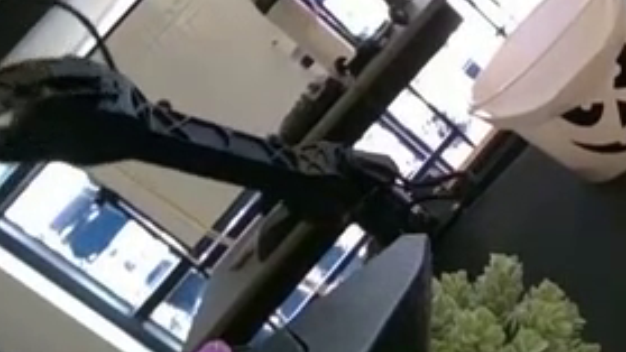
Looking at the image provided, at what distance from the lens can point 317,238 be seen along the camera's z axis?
120.4cm

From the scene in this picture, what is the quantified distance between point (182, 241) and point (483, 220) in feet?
9.06

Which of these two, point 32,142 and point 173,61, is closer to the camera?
point 32,142

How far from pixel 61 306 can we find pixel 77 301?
0.308 feet

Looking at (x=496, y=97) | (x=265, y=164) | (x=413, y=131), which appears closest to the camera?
(x=496, y=97)

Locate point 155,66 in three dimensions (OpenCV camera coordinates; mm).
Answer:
(-623, -458, 3205)

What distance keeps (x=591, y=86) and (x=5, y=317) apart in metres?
3.61

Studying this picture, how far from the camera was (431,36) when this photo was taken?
1.18 meters

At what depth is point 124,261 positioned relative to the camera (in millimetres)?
3774

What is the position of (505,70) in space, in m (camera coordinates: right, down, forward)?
(0.159, -0.087, 0.583)

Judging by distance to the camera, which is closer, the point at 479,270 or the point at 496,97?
the point at 496,97

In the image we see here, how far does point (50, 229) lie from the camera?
12.421ft

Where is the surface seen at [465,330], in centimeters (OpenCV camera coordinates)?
(6.3, 6.4, 29.8)

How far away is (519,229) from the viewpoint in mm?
614

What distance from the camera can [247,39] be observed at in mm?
3080

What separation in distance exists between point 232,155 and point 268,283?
0.55m

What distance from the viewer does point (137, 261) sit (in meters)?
3.77

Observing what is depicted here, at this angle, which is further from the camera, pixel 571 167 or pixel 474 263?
pixel 474 263

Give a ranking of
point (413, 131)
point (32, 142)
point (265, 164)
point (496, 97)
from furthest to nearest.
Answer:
point (413, 131), point (265, 164), point (32, 142), point (496, 97)

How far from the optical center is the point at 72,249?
12.441 ft

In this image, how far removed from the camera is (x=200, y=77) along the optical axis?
3.16m

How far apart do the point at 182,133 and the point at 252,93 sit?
248.2 cm

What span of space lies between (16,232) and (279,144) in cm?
333.6
